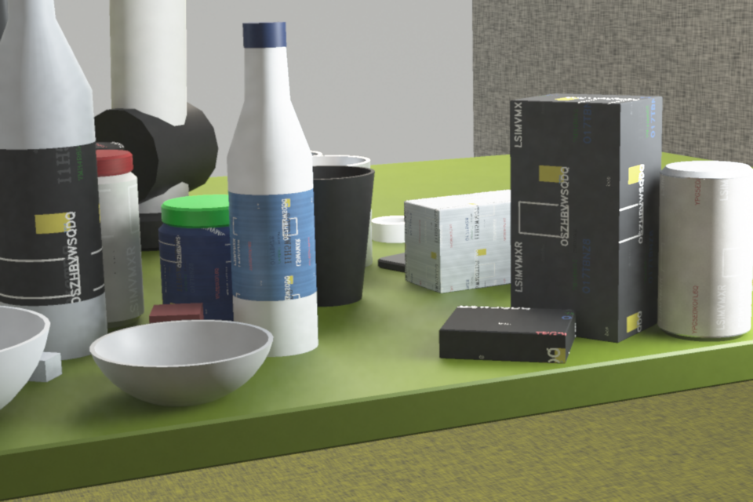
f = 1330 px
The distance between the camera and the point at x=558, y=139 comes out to ninety-five centimetres.
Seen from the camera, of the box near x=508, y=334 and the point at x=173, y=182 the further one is the point at x=173, y=182.
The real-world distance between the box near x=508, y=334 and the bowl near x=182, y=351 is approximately twenty-two centimetres.
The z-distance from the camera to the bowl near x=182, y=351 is eighty-nine centimetres.
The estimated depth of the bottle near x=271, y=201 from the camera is ninety-one centimetres.
